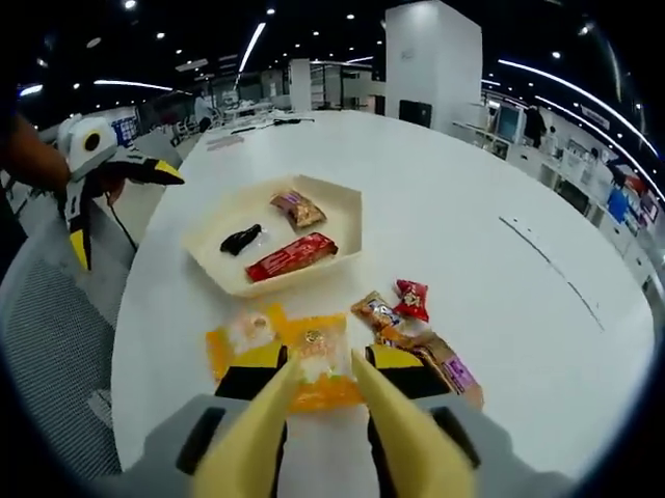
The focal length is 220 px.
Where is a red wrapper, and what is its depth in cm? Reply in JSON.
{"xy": [315, 246], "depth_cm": 21.3}
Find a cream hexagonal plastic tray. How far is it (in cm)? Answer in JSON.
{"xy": [245, 208], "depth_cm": 29.5}
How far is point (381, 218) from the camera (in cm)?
28.4
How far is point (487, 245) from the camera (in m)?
0.24
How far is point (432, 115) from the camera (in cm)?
211.1
